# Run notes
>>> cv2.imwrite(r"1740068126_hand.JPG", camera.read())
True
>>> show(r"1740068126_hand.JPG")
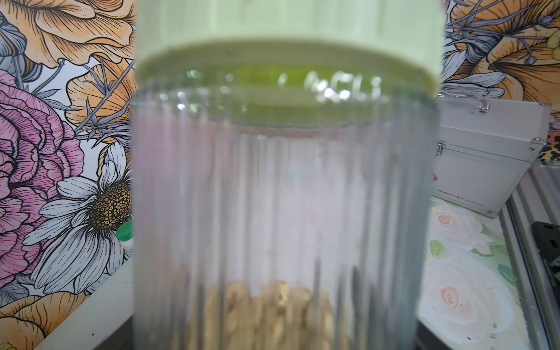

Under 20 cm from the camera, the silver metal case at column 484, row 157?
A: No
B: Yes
A: No
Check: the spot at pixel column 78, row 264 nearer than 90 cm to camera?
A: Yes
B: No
A: Yes
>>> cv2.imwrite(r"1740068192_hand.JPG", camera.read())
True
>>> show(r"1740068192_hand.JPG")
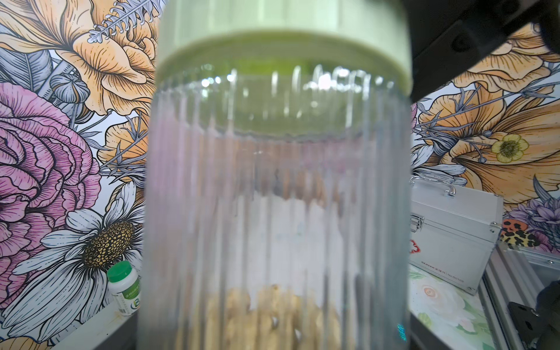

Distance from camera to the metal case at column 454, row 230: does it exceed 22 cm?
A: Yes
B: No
A: Yes
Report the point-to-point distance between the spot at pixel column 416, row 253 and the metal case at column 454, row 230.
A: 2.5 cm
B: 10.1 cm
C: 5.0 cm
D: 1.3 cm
B: 10.1 cm
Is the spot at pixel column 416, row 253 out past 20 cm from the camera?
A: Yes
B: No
A: Yes
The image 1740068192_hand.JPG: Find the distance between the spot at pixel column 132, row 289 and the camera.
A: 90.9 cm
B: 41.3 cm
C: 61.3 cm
B: 41.3 cm
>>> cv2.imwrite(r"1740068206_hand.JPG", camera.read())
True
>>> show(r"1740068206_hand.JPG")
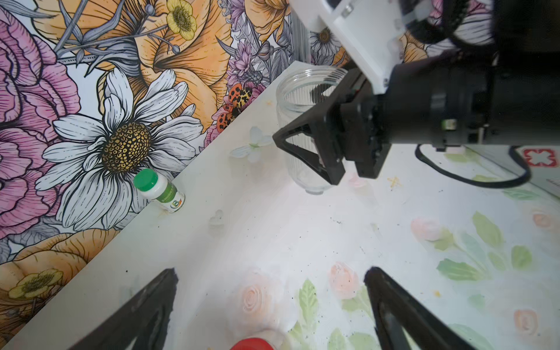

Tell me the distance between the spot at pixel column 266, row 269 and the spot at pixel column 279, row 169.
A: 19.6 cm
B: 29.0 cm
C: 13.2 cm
A: 19.6 cm
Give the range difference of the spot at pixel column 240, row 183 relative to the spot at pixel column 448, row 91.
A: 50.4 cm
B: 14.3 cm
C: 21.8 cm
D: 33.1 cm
D: 33.1 cm
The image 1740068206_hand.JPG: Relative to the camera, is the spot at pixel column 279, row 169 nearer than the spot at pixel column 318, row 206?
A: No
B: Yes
A: No
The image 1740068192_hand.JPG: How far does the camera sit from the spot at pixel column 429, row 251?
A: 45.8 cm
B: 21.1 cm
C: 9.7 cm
A: 45.8 cm
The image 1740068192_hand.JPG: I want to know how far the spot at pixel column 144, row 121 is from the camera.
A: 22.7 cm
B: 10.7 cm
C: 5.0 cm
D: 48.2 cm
D: 48.2 cm
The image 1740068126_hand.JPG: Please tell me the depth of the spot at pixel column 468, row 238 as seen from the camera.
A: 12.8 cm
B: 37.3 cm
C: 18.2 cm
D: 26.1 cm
B: 37.3 cm
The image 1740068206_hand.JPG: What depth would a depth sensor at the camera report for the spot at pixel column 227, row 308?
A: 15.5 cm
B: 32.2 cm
B: 32.2 cm
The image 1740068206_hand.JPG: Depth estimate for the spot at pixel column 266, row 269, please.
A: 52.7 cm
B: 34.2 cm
B: 34.2 cm
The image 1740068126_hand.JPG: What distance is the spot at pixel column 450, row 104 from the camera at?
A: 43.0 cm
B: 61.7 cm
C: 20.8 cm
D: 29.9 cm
A: 43.0 cm
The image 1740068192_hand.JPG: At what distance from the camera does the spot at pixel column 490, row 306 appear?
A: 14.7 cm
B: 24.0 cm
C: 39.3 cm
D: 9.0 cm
C: 39.3 cm
